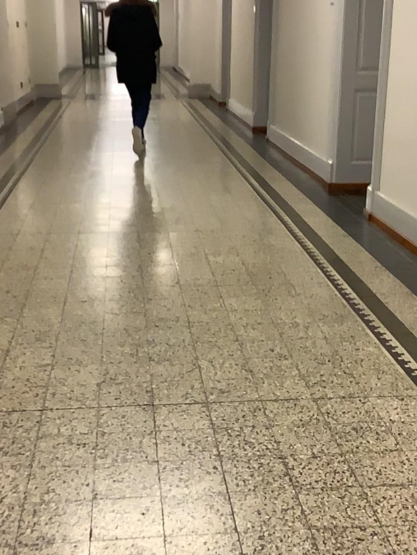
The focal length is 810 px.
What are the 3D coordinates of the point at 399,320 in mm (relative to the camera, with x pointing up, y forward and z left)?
(-196, 3743, -876)

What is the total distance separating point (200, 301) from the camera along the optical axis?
13.1 ft

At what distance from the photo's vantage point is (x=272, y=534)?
2208 mm

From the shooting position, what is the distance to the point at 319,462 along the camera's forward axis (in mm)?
2573

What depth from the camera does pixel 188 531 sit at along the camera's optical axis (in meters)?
2.23

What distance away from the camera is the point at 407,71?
15.8 feet

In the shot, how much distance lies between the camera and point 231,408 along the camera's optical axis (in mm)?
2920

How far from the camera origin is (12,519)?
226 centimetres

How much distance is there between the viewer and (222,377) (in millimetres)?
3165

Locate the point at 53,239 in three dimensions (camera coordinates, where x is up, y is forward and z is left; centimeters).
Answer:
(23, 496, 95)

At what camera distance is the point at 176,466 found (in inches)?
100

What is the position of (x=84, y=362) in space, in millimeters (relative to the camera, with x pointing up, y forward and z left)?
(-344, 3285, 501)
